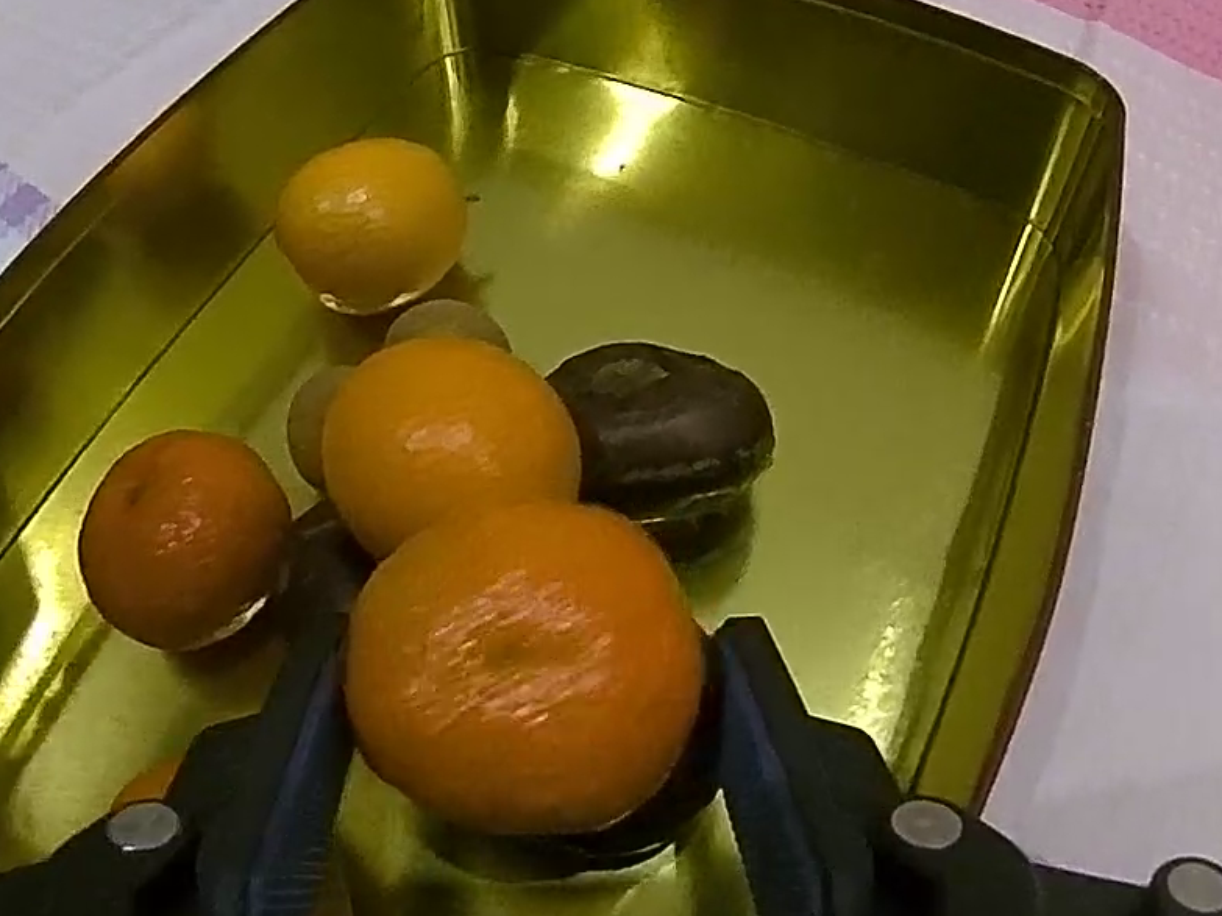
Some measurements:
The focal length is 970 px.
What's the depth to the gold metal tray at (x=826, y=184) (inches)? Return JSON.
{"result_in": 8.4}
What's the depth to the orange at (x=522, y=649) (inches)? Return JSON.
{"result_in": 3.8}
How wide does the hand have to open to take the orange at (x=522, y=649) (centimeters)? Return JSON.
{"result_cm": 3.9}
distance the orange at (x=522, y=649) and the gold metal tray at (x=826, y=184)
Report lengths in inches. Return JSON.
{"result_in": 6.1}
